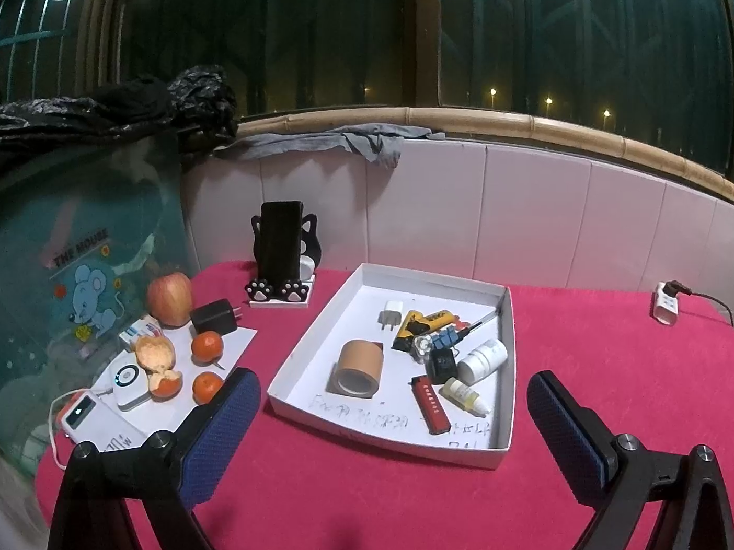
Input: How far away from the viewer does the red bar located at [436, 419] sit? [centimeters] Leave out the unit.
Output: 32.2
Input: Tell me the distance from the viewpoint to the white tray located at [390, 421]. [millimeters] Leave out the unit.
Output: 332
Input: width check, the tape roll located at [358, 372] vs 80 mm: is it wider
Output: no
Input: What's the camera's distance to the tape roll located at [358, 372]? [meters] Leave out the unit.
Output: 0.337
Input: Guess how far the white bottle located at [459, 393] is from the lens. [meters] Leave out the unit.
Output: 0.345
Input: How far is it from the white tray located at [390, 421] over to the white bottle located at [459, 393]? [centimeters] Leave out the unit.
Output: 8.4
